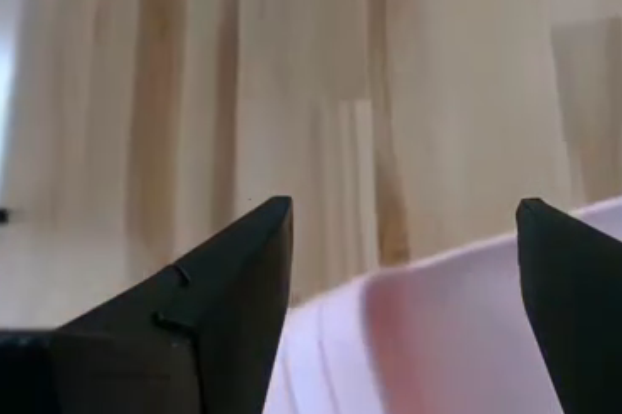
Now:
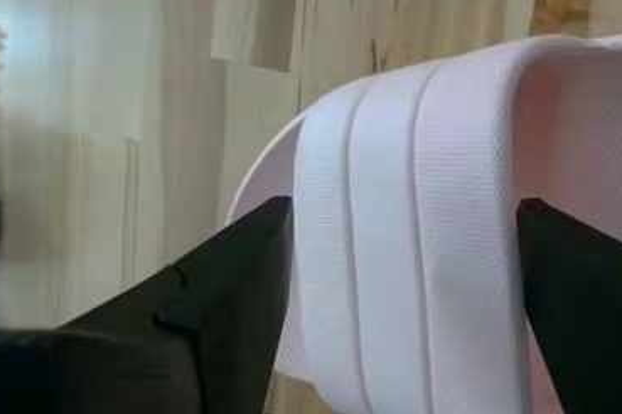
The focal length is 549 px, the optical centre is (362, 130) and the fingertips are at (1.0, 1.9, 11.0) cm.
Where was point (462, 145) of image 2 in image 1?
[347, 339]
